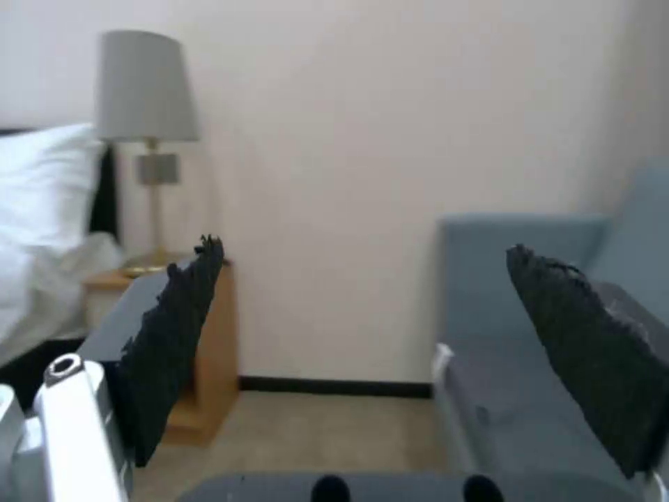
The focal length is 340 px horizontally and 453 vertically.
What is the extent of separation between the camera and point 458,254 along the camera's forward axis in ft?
3.881

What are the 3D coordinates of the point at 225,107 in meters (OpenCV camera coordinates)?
(-0.441, -0.433, 1.352)

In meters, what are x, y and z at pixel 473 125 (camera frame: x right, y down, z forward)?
(0.514, -0.356, 1.266)

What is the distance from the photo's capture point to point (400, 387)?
1.418 m

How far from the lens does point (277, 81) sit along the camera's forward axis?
1.317m

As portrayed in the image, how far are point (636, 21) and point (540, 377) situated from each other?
1021 millimetres

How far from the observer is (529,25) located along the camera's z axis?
1.199m

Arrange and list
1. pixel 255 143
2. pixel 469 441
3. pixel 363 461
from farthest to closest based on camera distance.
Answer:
pixel 255 143 > pixel 363 461 > pixel 469 441

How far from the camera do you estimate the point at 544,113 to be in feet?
4.048

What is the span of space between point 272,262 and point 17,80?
3.995 ft

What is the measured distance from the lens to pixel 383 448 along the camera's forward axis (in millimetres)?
1160

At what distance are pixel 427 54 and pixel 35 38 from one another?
157.7cm

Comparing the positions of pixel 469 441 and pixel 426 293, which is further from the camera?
pixel 426 293

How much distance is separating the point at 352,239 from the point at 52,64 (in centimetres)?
135.4

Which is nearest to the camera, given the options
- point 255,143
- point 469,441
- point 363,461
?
point 469,441

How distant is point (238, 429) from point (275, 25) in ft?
3.763

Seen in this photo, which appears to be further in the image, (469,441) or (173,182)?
(173,182)

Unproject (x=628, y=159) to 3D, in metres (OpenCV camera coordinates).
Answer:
(1.056, -0.252, 1.221)

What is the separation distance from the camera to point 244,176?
1.381 meters

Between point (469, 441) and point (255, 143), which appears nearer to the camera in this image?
point (469, 441)

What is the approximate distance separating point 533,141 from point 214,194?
1.245 metres

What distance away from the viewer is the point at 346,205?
135.5 centimetres

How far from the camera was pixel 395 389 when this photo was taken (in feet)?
4.661
